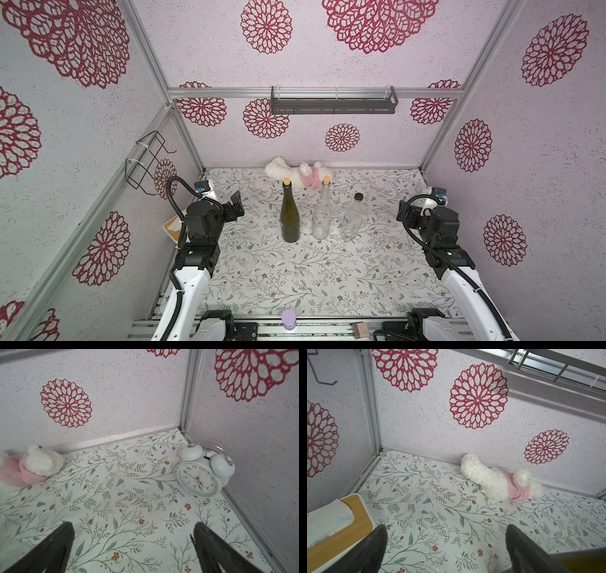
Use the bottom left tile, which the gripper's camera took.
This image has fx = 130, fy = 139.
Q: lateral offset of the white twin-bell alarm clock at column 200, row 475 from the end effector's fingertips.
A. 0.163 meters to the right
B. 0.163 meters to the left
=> A. 0.163 meters to the right
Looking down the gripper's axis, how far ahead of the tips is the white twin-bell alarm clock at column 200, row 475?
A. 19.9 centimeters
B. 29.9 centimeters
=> A. 19.9 centimeters
